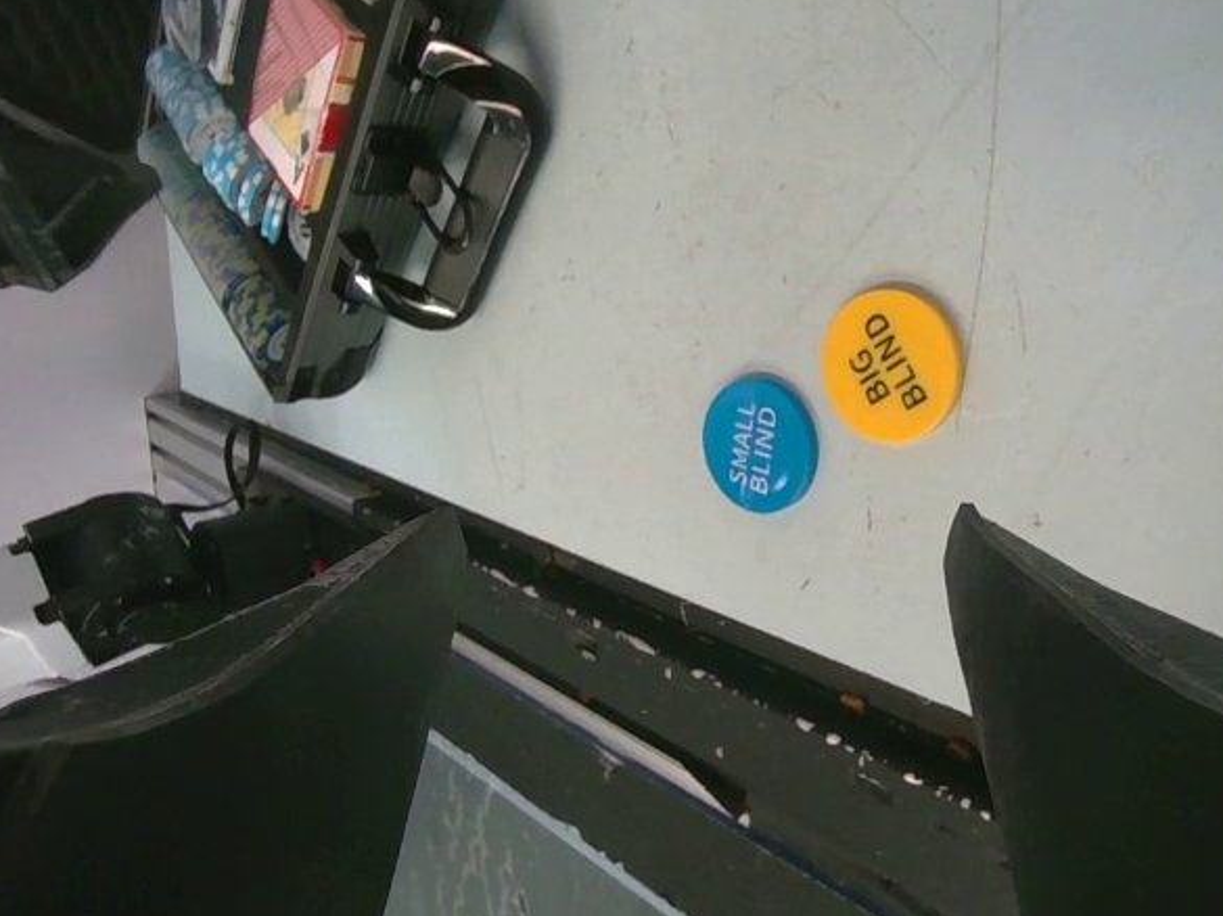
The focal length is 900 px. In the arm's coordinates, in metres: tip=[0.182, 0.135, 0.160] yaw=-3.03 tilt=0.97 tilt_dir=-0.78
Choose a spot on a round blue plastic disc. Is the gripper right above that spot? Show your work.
Round blue plastic disc: pixel (759, 440)
Where the gripper would land: (1060, 408)
Error right in the image: about -0.106 m
Error up in the image: about -0.023 m
Image right, in the arm's axes = (cos(yaw), sin(yaw)) = (cos(-3.03), sin(-3.03)) = (-0.994, -0.111)
Image up, in the arm's axes = (-sin(yaw), cos(yaw)) = (0.111, -0.994)
Move = error right * image right + error up * image up = -0.106 * (-0.994, -0.111) + (-0.023) * (0.111, -0.994) = (0.103, 0.035) m
New position = tip + move = (0.182, 0.135) + (0.103, 0.035) = (0.285, 0.170) m
Distance to move = sqrt(0.103^2 + 0.035^2) = 0.109 m
Lined up (within 0.02 m)? 0.109 >= 0.02, so no
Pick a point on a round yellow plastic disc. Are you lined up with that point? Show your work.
Round yellow plastic disc: pixel (889, 360)
Where the gripper would land: (1060, 408)
Error right in the image: about -0.053 m
Error up in the image: about 0.010 m
Image right, in the arm's axes = (cos(yaw), sin(yaw)) = (cos(-3.03), sin(-3.03)) = (-0.994, -0.111)
Image up, in the arm's axes = (-sin(yaw), cos(yaw)) = (0.111, -0.994)
Move = error right * image right + error up * image up = -0.053 * (-0.994, -0.111) + 0.010 * (0.111, -0.994) = (0.054, -0.004) m
New position = tip + move = (0.182, 0.135) + (0.054, -0.004) = (0.236, 0.131) m
Distance to move = sqrt(0.054^2 + (-0.004)^2) = 0.054 m
Lined up (within 0.02 m)? 0.054 >= 0.02, so no
